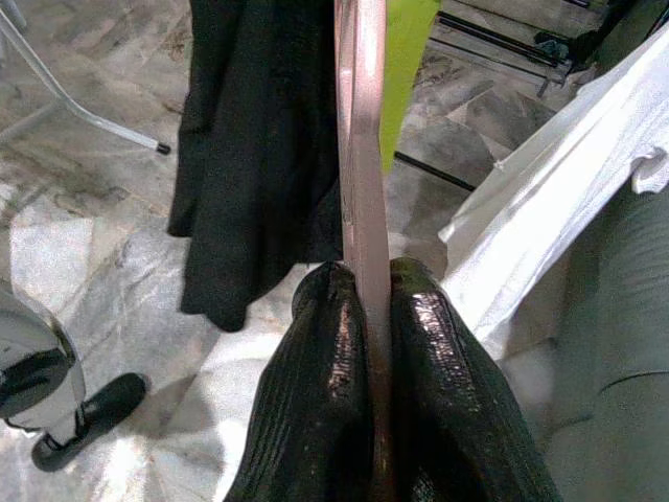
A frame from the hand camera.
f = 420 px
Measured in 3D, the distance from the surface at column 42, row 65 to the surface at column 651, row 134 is 113.2 centimeters.
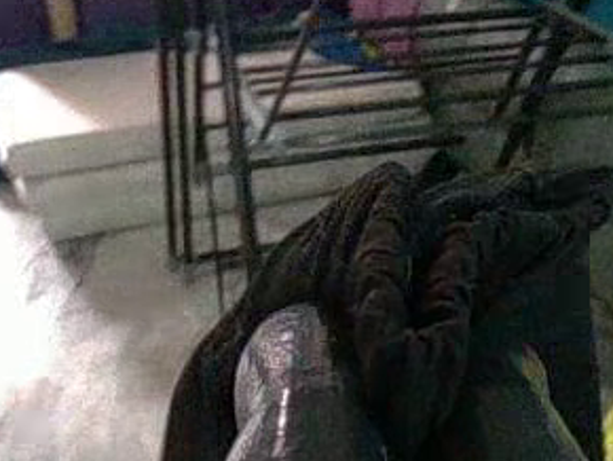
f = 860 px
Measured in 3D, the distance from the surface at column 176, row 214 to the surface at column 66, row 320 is 24.8 centimeters.
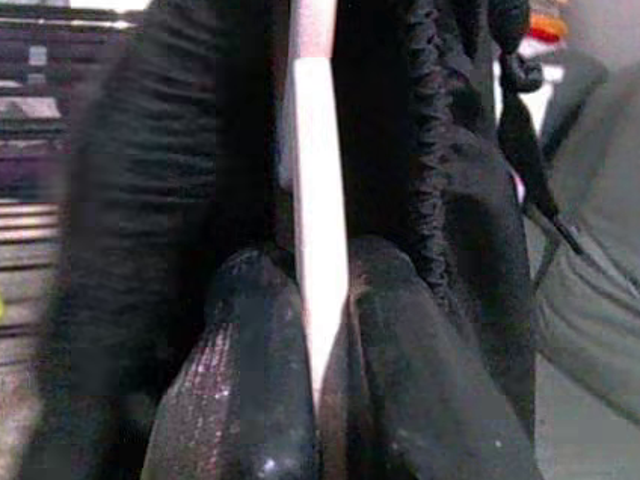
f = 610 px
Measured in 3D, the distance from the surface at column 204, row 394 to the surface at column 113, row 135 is 4.7 centimeters.
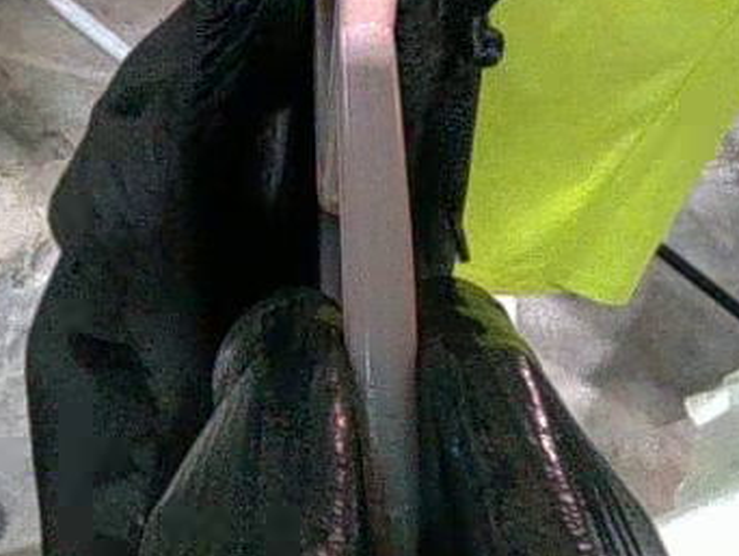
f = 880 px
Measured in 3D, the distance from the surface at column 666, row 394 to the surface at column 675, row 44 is 48.3 centimeters.
